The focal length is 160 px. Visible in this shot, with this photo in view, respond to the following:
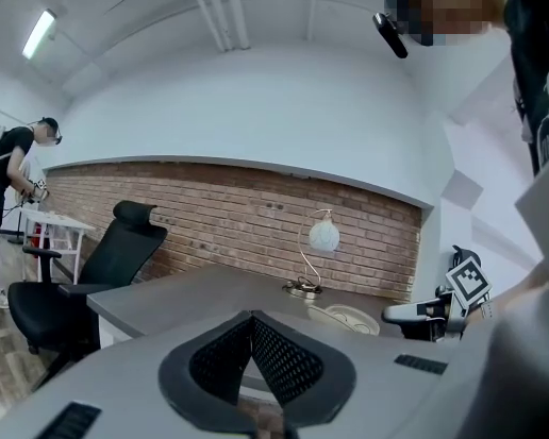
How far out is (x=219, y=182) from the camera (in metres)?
1.09

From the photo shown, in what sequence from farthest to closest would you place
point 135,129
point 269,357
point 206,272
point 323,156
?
1. point 135,129
2. point 323,156
3. point 206,272
4. point 269,357

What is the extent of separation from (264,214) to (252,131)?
571 millimetres

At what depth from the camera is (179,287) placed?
16.87 inches

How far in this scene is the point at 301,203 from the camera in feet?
3.48

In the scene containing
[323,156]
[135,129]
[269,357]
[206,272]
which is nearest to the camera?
[269,357]

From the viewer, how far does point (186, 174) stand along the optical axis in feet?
3.62

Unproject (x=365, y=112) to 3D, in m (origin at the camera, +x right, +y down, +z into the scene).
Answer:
(0.704, -0.805, 1.045)

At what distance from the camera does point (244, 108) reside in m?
1.05

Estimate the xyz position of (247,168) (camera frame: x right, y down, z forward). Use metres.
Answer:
(-0.186, -0.365, 1.104)

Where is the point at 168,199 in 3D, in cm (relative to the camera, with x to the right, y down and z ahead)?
(-80.6, -16.8, 106.8)

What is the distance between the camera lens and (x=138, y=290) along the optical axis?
1.017 feet

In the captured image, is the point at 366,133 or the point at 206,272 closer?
the point at 206,272

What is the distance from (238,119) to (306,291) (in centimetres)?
116.3

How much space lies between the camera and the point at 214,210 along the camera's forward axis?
1050mm

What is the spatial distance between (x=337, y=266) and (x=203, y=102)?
158.9 centimetres

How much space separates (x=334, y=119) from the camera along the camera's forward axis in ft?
3.37

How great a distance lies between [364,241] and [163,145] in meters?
1.62

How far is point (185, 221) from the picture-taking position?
3.399 ft

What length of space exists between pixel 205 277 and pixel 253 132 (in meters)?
0.94

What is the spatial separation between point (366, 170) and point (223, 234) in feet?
3.30

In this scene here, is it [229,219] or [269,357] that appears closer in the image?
[269,357]

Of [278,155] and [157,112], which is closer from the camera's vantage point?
[278,155]
